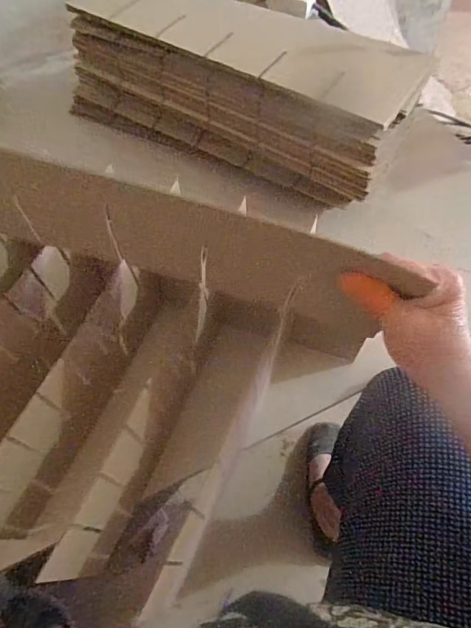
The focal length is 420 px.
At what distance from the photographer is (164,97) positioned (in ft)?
1.931

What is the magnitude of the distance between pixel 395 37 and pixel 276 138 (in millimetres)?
772

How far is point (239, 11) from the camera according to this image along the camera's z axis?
557mm

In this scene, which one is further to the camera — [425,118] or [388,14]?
[388,14]

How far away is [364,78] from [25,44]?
0.581 m

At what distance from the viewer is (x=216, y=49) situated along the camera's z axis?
524 mm

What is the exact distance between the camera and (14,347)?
0.403 meters

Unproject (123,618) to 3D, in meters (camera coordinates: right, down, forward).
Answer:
(-0.189, 0.515, 0.674)

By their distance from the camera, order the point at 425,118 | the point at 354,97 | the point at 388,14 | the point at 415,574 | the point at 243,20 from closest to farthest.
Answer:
1. the point at 415,574
2. the point at 354,97
3. the point at 243,20
4. the point at 425,118
5. the point at 388,14

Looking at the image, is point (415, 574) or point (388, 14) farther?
point (388, 14)

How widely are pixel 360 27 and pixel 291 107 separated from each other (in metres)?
0.624

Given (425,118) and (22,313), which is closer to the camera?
(22,313)

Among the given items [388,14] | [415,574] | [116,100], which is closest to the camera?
[415,574]

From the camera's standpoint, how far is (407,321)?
0.283 meters

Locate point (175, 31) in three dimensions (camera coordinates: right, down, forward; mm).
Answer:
(-74, -350, 547)

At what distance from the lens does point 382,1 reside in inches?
38.02

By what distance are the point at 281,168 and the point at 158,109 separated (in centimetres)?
20.1

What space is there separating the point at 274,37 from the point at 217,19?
85mm

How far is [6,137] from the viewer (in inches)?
27.38

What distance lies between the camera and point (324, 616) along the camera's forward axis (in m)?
0.291

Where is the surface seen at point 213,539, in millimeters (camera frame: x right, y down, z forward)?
(-40, 416, 743)

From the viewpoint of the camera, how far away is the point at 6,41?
2.345 feet

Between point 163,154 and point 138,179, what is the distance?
68mm
